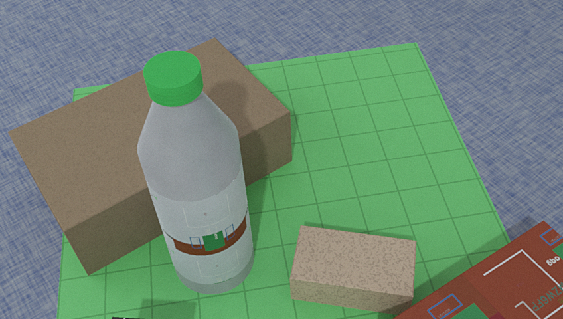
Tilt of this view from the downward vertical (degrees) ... 40
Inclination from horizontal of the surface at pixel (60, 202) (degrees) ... 0
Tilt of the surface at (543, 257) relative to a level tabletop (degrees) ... 0
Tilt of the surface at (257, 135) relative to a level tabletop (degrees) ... 90
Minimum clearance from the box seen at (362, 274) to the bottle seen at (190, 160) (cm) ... 3.3
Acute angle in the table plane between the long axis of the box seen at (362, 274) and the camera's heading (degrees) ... 77
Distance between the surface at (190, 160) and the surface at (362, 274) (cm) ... 15.3
